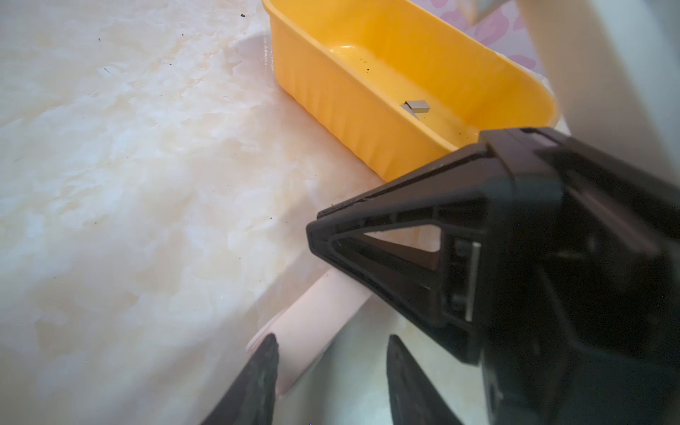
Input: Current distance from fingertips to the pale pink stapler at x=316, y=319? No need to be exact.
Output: 18 millimeters.
